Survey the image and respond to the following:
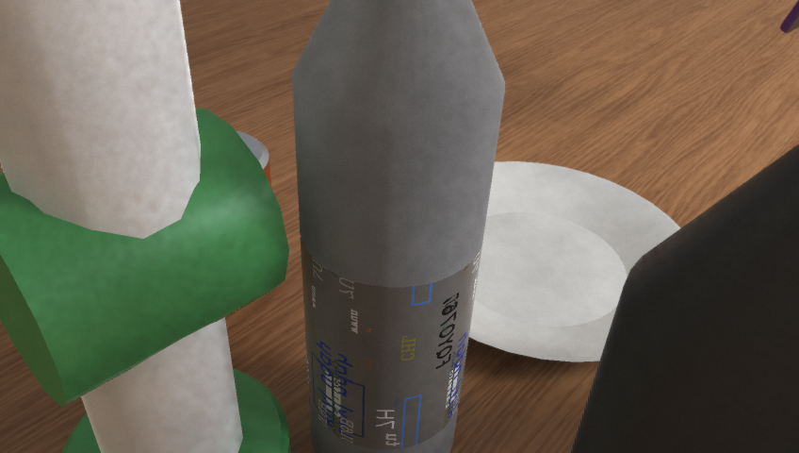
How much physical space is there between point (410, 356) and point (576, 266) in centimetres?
26.7

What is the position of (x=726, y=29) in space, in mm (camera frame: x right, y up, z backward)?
(481, 289, -1011)

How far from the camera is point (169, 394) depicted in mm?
299

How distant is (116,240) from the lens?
0.244 meters

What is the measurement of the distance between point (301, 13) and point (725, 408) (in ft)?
3.058

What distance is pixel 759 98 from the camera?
82.7 cm

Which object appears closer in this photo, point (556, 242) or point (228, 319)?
point (228, 319)

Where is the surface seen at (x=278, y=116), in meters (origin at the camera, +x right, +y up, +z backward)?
(-0.130, 0.118, -0.738)

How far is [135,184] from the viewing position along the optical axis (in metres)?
0.236

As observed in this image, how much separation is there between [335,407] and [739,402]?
243 mm

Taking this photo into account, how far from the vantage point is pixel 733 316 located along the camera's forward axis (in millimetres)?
148

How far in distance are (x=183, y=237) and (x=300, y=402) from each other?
21.0cm

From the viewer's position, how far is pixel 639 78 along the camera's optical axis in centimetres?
85.8

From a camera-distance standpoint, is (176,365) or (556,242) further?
(556,242)

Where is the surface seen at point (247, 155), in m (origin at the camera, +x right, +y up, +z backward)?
(-0.062, 0.029, -0.280)

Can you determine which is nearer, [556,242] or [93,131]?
[93,131]

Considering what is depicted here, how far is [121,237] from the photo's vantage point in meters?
0.245

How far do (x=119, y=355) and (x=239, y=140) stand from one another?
0.095m

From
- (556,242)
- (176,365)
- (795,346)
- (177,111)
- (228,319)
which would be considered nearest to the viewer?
(795,346)

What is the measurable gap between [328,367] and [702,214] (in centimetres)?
21.5

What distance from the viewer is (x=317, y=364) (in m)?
0.352

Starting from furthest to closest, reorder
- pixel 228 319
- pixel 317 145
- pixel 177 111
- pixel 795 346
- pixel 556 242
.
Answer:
pixel 556 242, pixel 228 319, pixel 317 145, pixel 177 111, pixel 795 346

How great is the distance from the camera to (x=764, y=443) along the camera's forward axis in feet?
0.468
